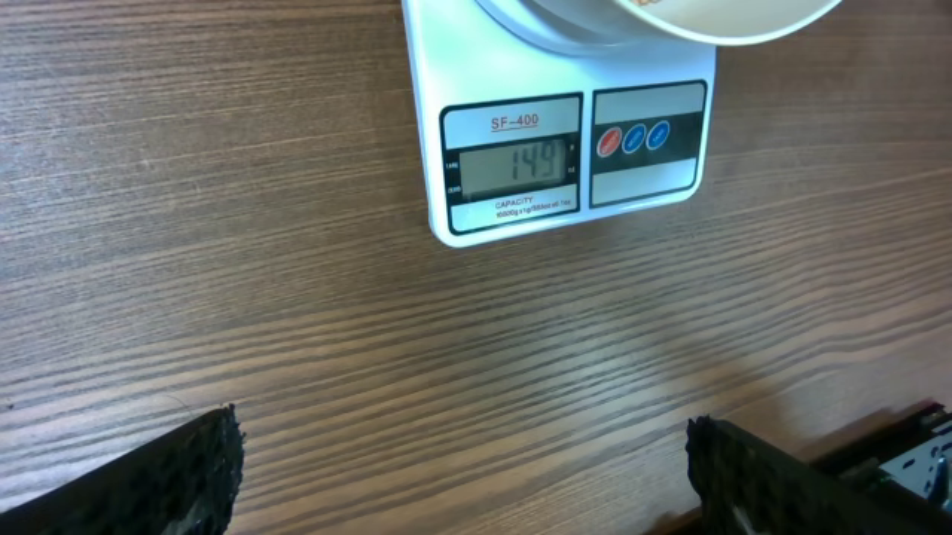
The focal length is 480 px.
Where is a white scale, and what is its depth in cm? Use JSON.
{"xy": [563, 112], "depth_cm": 21.3}
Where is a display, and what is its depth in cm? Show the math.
Location: (521, 165)
Endpoints: (510, 144), (516, 187)
Size in pixels = sqrt((516 - 510)^2 + (187 - 144)^2) = 43 px
Physical size: about 1.9 cm
Distance from the camera = focal length * physical size / size in pixels = 480 * 1.9 / 43 = 21.2 cm
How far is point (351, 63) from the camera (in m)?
0.20
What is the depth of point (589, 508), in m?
0.31
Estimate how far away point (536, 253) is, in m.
0.25
